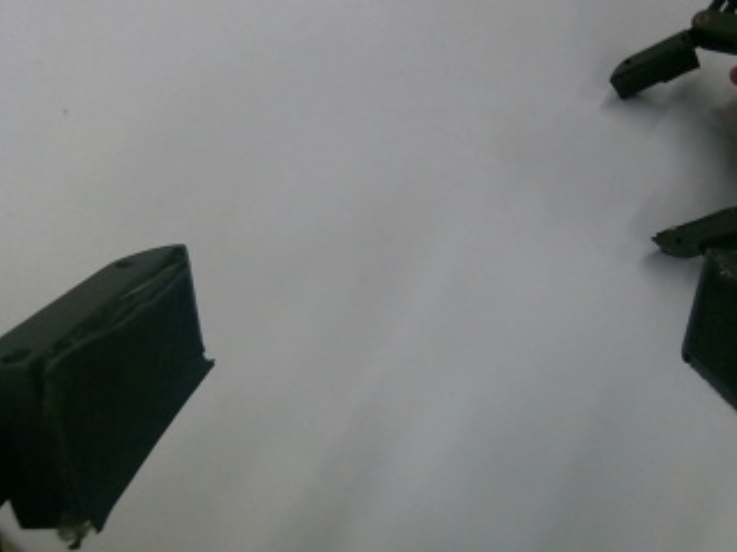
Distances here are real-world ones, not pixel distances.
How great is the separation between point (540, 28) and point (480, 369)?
20.5 centimetres

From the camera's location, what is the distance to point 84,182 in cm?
25.0

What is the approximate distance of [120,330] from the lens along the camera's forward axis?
72 mm

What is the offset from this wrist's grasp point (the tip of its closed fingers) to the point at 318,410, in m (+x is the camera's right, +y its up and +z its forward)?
(-0.040, -0.055, 0.104)

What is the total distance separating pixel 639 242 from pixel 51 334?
9.84 inches

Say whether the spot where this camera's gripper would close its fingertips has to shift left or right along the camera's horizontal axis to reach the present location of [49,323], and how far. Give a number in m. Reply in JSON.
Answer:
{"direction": "left", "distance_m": 0.060}

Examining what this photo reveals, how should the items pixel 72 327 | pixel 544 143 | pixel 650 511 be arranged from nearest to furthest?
pixel 72 327 < pixel 650 511 < pixel 544 143

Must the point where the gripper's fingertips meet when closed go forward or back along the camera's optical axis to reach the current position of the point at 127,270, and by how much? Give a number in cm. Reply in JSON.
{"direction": "back", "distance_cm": 2.8}

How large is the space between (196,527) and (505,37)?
0.950 ft

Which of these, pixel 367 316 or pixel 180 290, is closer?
pixel 180 290

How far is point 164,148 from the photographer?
0.841 ft

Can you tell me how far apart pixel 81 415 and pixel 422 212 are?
19.7 centimetres

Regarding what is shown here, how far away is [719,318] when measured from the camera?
0.254ft

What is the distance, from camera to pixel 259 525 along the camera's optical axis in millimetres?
200

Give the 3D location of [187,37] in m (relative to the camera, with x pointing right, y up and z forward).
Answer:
(-0.097, 0.130, 0.279)

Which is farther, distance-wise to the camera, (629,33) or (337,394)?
(629,33)

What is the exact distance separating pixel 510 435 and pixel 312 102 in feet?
0.631

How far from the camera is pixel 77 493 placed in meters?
0.065

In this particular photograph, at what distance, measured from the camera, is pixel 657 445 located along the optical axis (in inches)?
8.24

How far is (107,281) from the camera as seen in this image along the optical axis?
7.8 cm

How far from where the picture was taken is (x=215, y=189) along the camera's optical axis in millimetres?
249

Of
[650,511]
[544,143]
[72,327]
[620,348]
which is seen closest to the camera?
[72,327]

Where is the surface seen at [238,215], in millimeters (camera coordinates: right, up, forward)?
(-61, 29, 245)

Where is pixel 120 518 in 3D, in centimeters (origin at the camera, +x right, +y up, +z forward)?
(-9.5, -9.4, 20.1)

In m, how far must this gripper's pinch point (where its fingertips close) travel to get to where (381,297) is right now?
0.122

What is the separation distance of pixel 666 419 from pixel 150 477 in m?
0.221
